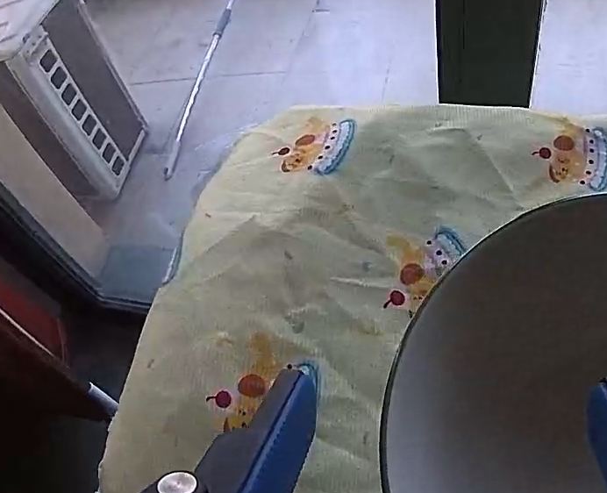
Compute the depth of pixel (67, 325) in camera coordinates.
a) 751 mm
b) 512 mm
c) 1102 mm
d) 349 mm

c

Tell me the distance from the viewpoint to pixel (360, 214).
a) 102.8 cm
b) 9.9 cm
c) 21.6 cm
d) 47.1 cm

c

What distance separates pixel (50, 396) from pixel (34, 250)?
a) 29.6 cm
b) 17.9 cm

a

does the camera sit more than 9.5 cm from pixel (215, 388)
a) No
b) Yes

b

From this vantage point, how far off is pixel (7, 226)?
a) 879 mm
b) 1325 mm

a

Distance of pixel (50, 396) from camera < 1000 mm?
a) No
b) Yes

b

